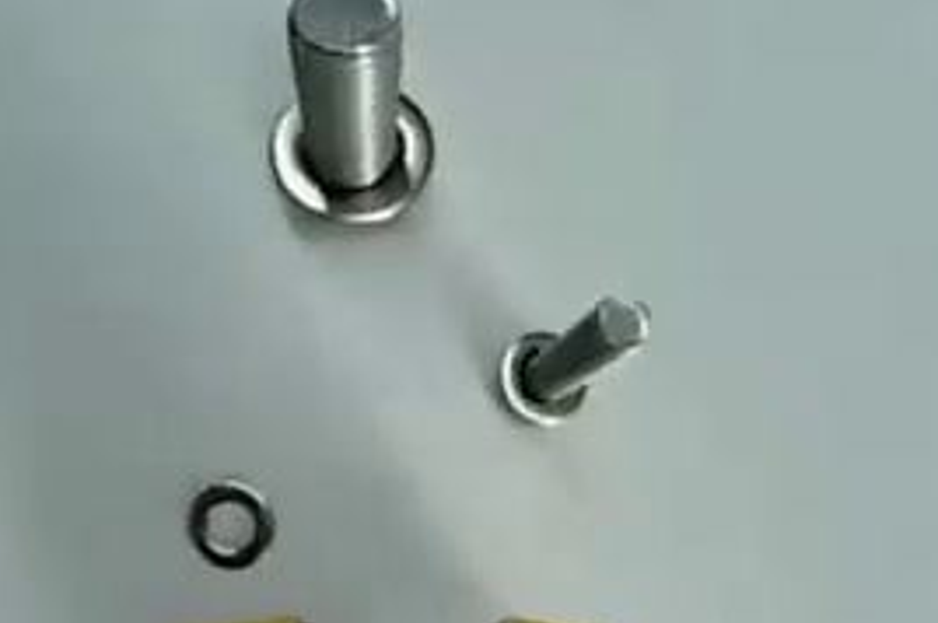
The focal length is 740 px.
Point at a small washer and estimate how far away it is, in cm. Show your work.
Location: (225, 495)
Edges: (199, 493), (261, 555)
Apparent size = sqrt((261 - 199)^2 + (555 - 493)^2) = 88 px
Actual size ≈ 1.9 cm
Distance from the camera = focal length * actual size / apparent size = 740 * 1.9 / 88 = 16.0 cm
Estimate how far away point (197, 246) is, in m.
0.172
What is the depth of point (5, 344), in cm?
16.5
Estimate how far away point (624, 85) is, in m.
0.186
